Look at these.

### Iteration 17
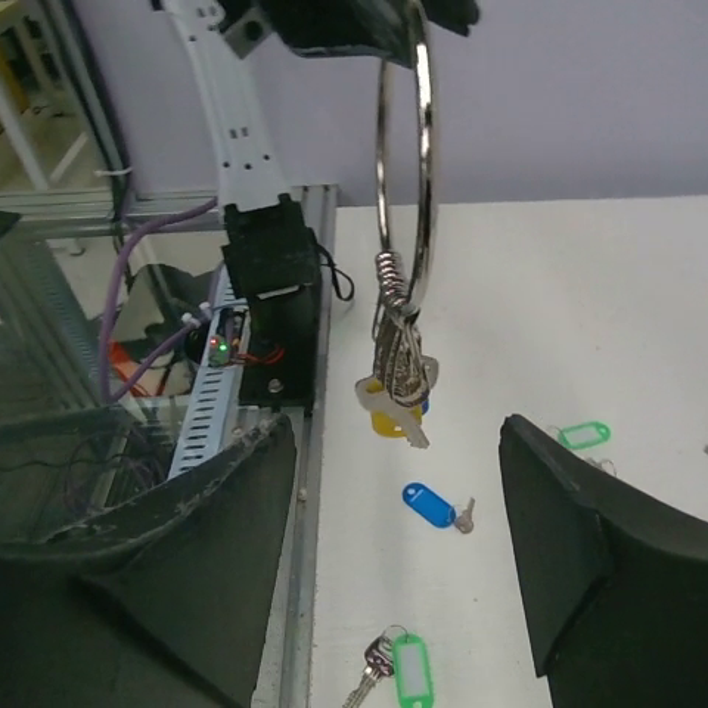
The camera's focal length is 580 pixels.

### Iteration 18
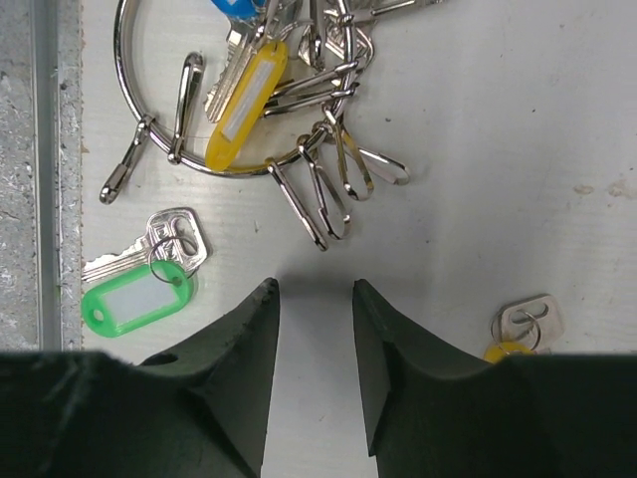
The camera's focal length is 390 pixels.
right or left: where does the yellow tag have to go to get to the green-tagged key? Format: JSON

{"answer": "left"}

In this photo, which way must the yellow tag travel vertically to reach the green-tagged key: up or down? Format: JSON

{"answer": "down"}

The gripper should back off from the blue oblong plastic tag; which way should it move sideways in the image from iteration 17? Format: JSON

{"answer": "left"}

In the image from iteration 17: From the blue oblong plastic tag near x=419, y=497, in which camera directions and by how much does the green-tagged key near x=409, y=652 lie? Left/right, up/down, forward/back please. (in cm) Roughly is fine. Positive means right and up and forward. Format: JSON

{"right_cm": -1, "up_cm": -8, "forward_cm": -8}

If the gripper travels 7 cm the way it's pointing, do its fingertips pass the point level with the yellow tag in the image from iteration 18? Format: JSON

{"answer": true}

